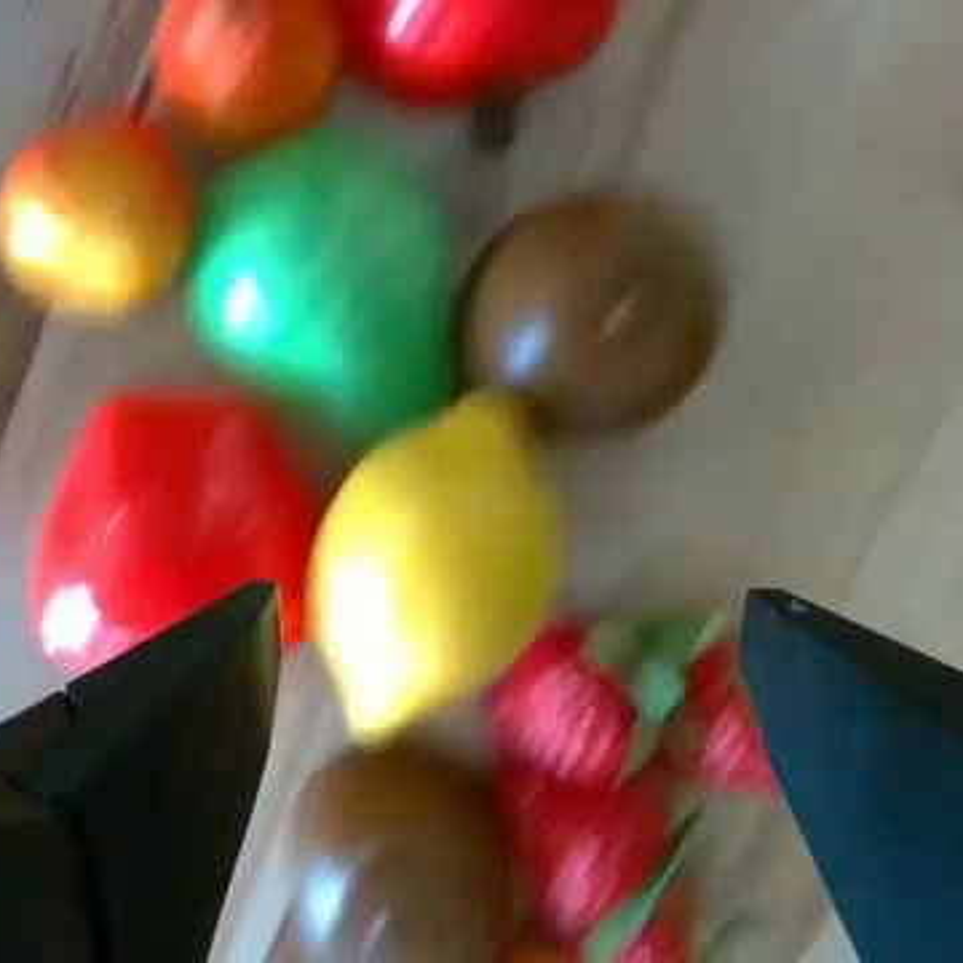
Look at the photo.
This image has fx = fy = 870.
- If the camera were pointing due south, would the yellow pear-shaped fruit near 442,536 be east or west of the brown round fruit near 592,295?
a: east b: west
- a: east
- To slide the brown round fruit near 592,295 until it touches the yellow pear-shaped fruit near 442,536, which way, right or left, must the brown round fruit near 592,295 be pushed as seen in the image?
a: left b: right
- a: left
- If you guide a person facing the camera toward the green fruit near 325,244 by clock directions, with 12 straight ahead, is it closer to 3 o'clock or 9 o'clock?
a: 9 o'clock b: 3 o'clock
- b: 3 o'clock
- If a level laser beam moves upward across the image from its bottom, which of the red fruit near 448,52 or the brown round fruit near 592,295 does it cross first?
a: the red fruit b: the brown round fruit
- b: the brown round fruit
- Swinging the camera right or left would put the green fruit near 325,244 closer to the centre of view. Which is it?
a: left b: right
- a: left
